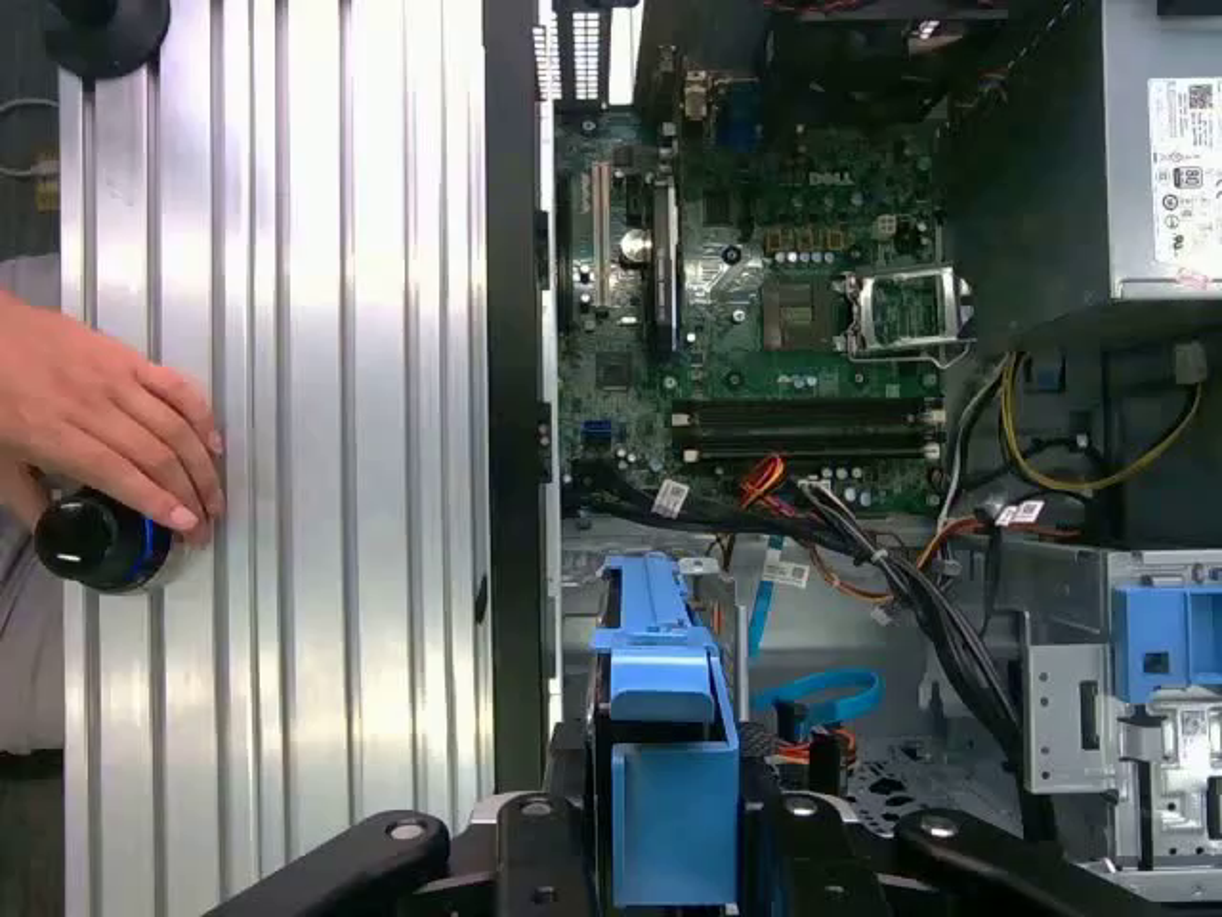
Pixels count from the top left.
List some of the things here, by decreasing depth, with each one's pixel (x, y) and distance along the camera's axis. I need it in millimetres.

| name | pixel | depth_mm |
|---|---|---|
| green motherboard | [770, 237] | 452 |
| black cable bundle | [965, 658] | 351 |
| metal power supply | [1083, 170] | 331 |

